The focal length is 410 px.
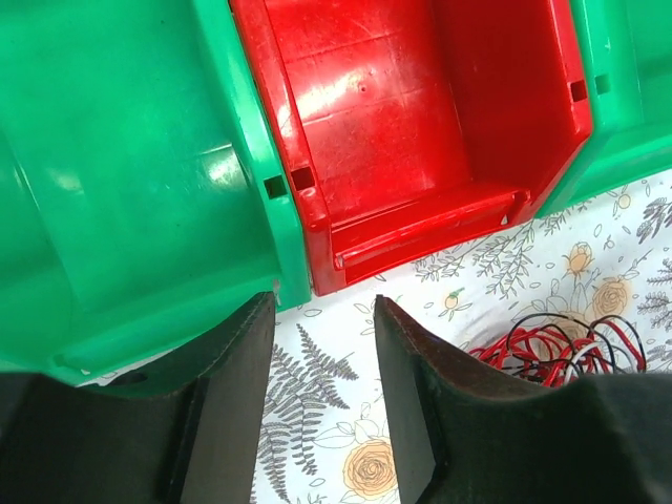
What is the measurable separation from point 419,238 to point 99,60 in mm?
173

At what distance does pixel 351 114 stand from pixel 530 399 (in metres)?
0.196

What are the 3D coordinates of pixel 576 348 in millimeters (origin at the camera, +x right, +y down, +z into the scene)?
(158, 59, 259)

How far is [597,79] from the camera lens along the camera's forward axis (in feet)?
0.512

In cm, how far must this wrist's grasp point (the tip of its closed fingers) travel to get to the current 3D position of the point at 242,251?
8.2

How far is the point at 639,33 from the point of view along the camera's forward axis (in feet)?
0.774

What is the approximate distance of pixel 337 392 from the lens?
0.240 meters

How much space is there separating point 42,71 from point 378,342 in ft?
0.636

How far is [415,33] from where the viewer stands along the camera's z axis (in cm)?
21.6

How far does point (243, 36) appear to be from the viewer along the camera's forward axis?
0.130 m

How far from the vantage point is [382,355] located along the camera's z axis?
13.6cm

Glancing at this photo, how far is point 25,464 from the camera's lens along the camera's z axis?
0.035 m

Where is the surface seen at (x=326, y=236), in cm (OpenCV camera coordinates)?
(-0.1, -0.7, 15.2)

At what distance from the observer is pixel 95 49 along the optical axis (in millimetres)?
190

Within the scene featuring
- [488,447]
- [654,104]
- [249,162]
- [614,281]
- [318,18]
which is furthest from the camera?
[614,281]

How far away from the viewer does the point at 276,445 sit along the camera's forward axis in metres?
0.238

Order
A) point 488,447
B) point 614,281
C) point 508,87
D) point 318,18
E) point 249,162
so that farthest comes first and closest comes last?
point 614,281 → point 318,18 → point 508,87 → point 249,162 → point 488,447

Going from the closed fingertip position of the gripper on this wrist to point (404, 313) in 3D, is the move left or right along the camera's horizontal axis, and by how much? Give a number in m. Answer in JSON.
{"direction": "right", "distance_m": 0.024}

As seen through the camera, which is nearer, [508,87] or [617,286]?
[508,87]

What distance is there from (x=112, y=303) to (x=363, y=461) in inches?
6.74

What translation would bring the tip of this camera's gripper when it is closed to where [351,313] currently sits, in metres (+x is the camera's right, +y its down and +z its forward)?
(0.015, 0.015, 0.085)

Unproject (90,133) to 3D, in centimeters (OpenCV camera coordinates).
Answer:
(-11.3, -5.8, 19.5)

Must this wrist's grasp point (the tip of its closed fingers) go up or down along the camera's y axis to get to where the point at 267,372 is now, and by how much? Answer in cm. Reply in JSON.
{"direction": "down", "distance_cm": 2.3}

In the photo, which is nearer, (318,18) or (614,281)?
(318,18)

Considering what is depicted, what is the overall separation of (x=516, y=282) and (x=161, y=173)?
213mm
